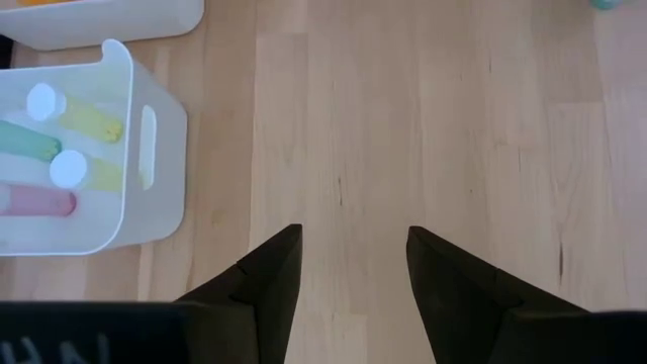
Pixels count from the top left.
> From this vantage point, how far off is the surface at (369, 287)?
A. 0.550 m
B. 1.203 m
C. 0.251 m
C
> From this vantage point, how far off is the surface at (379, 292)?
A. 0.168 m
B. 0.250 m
B
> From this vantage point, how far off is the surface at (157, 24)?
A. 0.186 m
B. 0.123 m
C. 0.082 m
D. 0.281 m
D
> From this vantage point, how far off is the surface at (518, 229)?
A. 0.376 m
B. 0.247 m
B
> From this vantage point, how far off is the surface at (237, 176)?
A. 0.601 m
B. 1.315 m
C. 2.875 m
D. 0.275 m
D
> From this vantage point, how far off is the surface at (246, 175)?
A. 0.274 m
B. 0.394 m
A
